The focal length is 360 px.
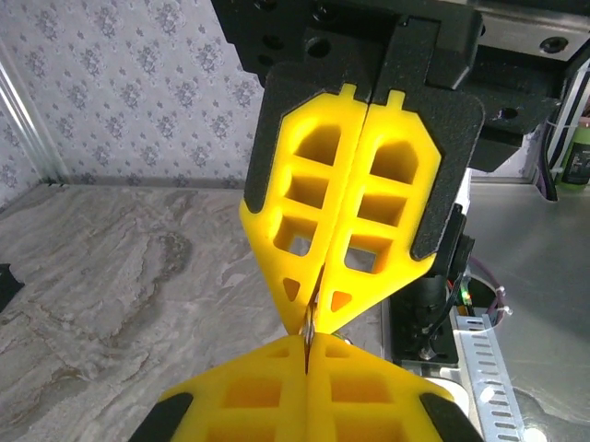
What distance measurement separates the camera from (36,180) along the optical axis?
31.66 inches

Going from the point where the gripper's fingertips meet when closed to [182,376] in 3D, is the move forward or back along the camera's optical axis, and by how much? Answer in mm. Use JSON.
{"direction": "forward", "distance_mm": 304}

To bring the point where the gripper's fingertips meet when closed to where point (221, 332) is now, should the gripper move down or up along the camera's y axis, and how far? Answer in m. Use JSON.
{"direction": "down", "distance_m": 0.101}

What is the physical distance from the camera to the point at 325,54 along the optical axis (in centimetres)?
9.4

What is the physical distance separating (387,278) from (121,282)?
0.518 metres

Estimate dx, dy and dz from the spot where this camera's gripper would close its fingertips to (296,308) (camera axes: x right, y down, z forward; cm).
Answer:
(-0.2, -1.2, 0.1)

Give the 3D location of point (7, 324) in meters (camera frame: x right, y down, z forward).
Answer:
(-0.382, 0.135, 0.468)

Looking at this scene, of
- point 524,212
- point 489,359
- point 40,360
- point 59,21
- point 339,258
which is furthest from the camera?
point 59,21

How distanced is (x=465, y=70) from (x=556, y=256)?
54.8 cm

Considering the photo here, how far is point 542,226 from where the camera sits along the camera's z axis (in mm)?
565

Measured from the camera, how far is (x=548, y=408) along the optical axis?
0.348 m

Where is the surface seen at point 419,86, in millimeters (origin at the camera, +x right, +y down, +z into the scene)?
(28, -31, 83)

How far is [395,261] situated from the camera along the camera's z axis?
0.290 feet

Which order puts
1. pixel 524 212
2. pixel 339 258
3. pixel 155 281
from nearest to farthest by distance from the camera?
pixel 339 258 < pixel 155 281 < pixel 524 212

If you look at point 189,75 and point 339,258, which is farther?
point 189,75

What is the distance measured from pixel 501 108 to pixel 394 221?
53mm

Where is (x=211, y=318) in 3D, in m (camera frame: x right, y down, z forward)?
(-0.112, 0.123, 0.460)

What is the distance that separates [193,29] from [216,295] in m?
0.454

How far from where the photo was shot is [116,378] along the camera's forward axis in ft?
1.310

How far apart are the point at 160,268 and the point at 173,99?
0.348 m

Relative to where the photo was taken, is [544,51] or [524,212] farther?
[524,212]

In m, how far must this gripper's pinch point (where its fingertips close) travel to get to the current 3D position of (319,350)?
0.014

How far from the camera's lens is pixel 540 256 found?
51.3 centimetres

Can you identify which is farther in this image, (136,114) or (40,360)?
(136,114)

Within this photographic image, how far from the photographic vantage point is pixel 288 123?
0.089m

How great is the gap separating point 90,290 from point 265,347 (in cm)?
52.0

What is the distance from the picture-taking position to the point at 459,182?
8.4 cm
